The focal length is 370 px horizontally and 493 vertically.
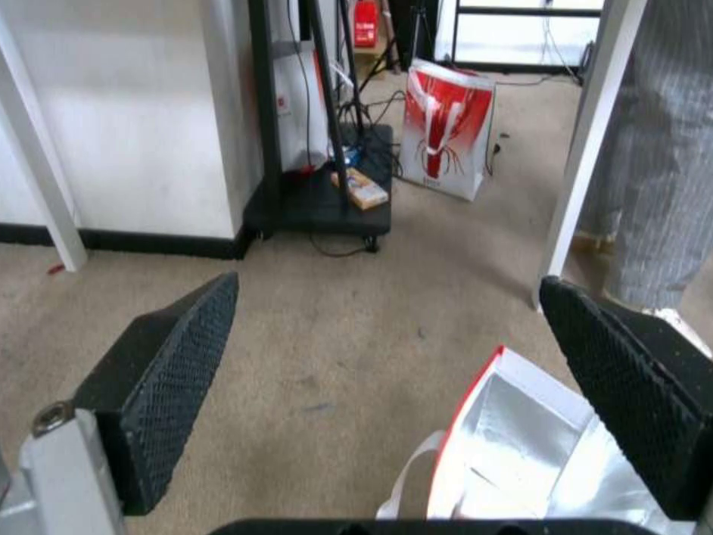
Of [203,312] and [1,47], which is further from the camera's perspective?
[1,47]

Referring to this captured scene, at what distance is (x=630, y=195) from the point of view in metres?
0.826

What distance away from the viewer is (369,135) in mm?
1426

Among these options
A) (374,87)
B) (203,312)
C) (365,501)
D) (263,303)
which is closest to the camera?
(203,312)

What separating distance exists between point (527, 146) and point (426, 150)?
0.686m

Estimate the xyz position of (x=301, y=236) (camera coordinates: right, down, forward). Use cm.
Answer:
(-16.5, -7.0, 110.0)

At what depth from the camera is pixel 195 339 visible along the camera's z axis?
0.290 feet

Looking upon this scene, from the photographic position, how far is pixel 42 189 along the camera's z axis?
86.6 cm

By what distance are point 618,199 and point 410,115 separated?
2.132 ft

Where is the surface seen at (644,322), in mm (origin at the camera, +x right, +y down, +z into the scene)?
(71, 10, 89)

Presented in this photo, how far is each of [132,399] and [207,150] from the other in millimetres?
911

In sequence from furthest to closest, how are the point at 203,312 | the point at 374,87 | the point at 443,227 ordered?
the point at 374,87 > the point at 443,227 > the point at 203,312

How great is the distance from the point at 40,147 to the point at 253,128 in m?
0.507

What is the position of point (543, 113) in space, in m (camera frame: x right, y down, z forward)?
(1.041, -0.644, 2.021)

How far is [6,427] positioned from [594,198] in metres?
1.416

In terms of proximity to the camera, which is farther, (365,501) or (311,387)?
(311,387)

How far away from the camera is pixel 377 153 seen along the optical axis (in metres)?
1.311

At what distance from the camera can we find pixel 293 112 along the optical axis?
3.425 ft

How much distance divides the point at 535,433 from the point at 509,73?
2792 mm

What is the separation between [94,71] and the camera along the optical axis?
0.826 m

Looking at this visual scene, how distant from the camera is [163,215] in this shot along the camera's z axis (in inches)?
38.48

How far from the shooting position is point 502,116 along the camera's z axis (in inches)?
77.00

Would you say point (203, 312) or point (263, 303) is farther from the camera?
point (263, 303)
